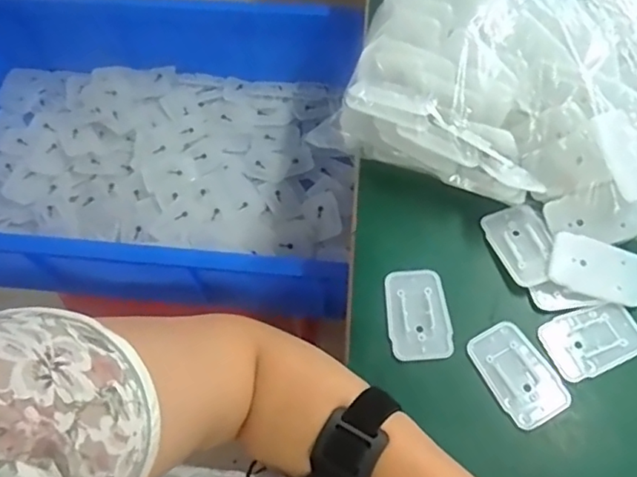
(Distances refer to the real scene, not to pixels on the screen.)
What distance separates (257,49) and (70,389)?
65.5cm

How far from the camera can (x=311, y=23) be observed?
749 mm

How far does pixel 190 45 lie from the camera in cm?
79.3

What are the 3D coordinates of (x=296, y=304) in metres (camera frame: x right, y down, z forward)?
(-0.025, 0.073, 0.638)

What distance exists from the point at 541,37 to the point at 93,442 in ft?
1.349

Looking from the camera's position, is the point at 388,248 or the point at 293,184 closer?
the point at 388,248

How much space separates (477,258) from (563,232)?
2.62 inches

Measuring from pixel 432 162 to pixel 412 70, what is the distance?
0.250ft

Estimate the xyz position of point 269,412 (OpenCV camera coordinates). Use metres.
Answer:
(-0.028, 0.100, 0.336)

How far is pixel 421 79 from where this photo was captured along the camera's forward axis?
0.455 metres

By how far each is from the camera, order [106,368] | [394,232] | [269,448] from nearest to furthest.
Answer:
[106,368] → [269,448] → [394,232]

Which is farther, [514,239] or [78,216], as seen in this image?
[78,216]

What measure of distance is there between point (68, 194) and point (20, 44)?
0.748 feet

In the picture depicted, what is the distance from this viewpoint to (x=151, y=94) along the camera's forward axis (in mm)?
783

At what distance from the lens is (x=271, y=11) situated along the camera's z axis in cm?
73.7

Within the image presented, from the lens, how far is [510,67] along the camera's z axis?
0.443 meters

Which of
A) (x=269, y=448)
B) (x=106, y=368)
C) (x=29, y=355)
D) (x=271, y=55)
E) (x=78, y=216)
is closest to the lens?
(x=29, y=355)

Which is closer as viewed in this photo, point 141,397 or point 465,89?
point 141,397

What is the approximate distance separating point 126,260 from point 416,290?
299 millimetres

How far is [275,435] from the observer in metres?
0.336

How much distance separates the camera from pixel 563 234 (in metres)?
0.442

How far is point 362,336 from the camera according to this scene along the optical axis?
0.427 metres

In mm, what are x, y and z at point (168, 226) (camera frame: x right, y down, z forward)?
(-176, -15, 674)
